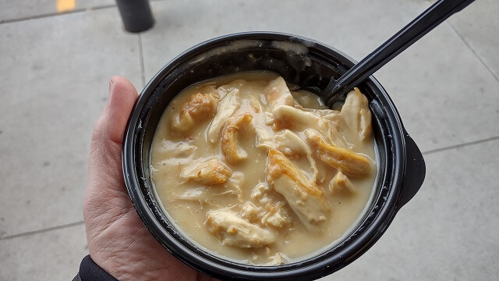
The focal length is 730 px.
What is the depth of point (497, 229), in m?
0.581
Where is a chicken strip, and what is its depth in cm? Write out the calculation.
Position in the image: (297, 190)
Edge pixels: (268, 151), (321, 222)
Size in pixels = √((321 − 268)² + (222 − 151)²) = 89 px
Physical size ≈ 4.7 cm
Distance from the camera = focal length × physical size / size in pixels = 730 × 4.7 / 89 = 38.6 cm
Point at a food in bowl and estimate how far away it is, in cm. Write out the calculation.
Position in the image: (263, 168)
Edge pixels: (150, 158), (375, 177)
Size in pixels = √((375 − 150)² + (177 − 158)²) = 226 px
Physical size ≈ 12.4 cm
Distance from the camera = focal length × physical size / size in pixels = 730 × 12.4 / 226 = 40.1 cm
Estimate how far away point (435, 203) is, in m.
0.597
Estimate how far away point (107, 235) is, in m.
0.426
